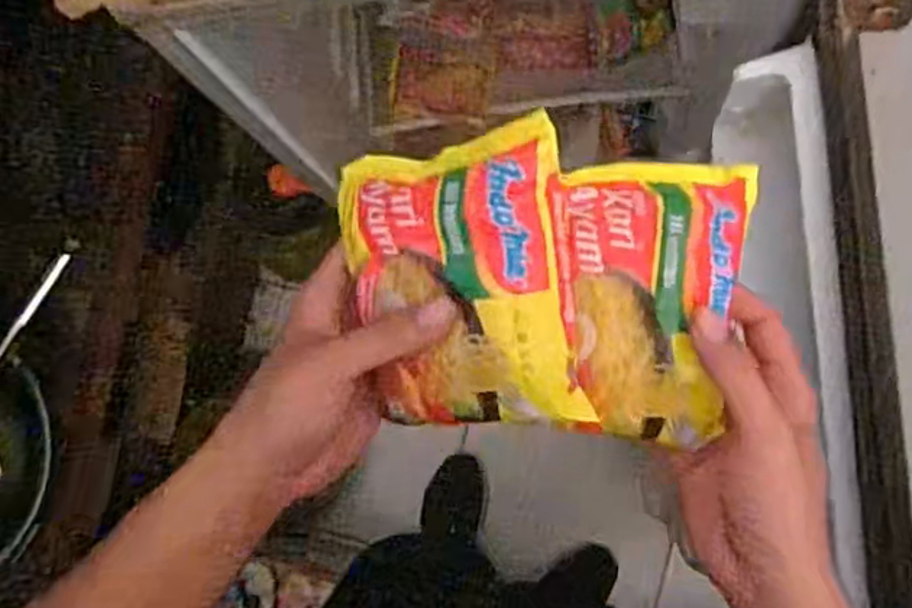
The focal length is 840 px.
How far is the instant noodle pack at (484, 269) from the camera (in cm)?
38.8
